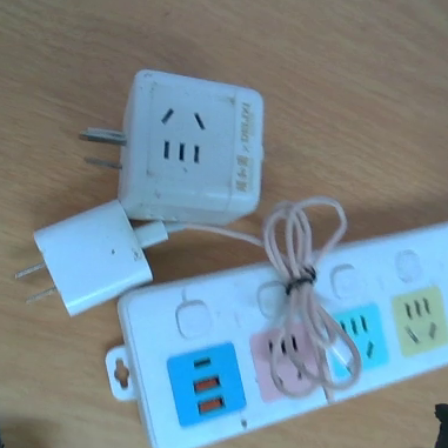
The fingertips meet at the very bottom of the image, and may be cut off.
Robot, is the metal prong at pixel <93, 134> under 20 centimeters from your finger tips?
yes
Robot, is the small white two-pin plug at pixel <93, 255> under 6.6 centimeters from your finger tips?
no
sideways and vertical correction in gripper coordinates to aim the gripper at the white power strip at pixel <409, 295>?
10.7 centimeters to the right / 5.1 centimeters down
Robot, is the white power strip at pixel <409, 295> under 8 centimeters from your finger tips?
no
